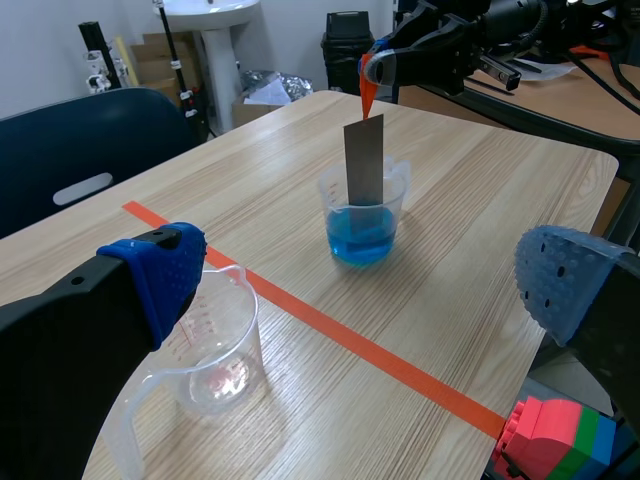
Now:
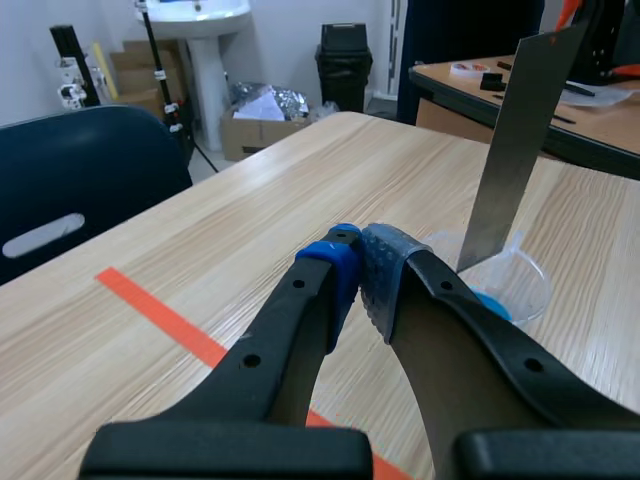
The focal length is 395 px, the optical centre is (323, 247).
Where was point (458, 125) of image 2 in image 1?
[428, 101]
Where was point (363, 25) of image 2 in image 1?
[366, 12]
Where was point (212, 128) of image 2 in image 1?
[225, 114]
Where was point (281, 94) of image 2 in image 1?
[289, 80]
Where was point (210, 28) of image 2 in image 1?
[222, 19]
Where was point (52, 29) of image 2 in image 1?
[80, 26]
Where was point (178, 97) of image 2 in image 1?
[193, 85]
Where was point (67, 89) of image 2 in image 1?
[94, 79]
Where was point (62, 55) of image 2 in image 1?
[89, 49]
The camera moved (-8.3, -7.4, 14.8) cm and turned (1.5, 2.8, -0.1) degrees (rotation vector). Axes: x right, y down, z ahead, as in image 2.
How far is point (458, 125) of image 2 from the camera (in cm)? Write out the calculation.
Match in image 1: (428, 101)
Lens distortion: small
With the camera's turn undone = (428, 101) rotated by (-1.5, -2.8, 0.1) degrees = (407, 114)
Parallax in x = 407 - 458 = -51 px
Pixels from centre = 407 - 323 = 84 px
Depth = (focal length · move right - pixels from centre · move ahead) / parallax = (395 · (-8.3) - 84 · 14.8) / (-51) = (-3278.5 - 1243.2) / (-51) = -4521.7 / (-51) = 88.7 cm
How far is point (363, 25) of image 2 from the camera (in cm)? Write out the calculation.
Match in image 1: (366, 12)
Lens distortion: small
With the camera's turn undone = (366, 12) rotated by (-1.5, -2.8, 0.1) degrees = (346, 27)
Parallax in x = 346 - 363 = -17 px
Pixels from centre = 346 - 323 = 23 px
Depth = (focal length · move right - pixels from centre · move ahead) / parallax = (395 · (-8.3) - 23 · 14.8) / (-17) = (-3278.5 - 340.4) / (-17) = -3618.9 / (-17) = 212.9 cm
